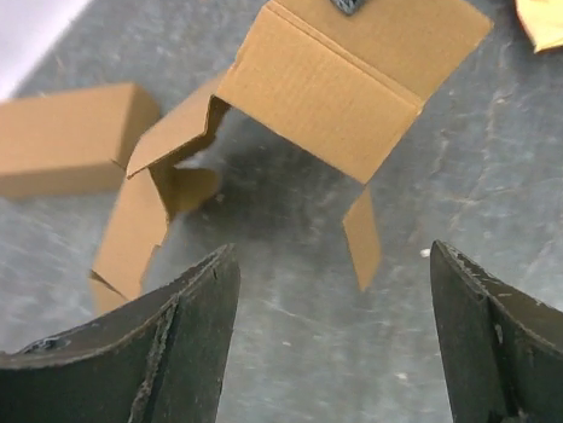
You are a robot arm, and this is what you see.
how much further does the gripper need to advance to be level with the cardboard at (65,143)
10.1 in
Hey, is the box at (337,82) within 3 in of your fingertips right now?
nope
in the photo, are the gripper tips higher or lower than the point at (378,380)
higher
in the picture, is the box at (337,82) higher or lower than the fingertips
higher
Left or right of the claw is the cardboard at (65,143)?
left
